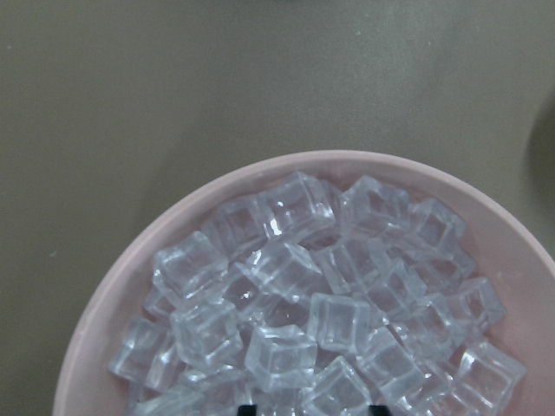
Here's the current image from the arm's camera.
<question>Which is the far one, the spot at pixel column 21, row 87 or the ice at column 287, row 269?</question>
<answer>the spot at pixel column 21, row 87</answer>
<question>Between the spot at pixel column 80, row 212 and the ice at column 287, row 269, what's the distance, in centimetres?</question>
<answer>13.6 cm</answer>
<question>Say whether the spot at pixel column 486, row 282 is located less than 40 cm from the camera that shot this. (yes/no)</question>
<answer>yes</answer>
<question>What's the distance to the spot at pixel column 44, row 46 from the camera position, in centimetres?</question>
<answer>23.6 cm</answer>
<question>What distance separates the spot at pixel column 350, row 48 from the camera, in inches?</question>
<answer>9.9 in</answer>
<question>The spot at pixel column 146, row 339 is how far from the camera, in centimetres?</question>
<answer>16.9 cm</answer>
